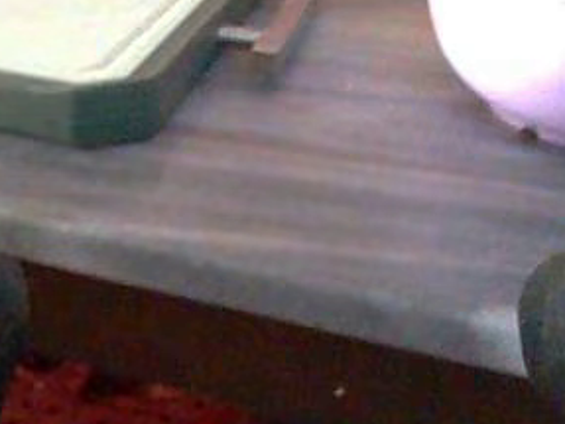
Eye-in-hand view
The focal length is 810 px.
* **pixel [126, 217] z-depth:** 9.5 inches.
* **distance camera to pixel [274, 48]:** 13.1 inches.
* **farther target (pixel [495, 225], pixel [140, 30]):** Pixel [140, 30].
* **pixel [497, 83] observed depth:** 12.1 inches.
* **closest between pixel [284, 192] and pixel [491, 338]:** Pixel [491, 338].
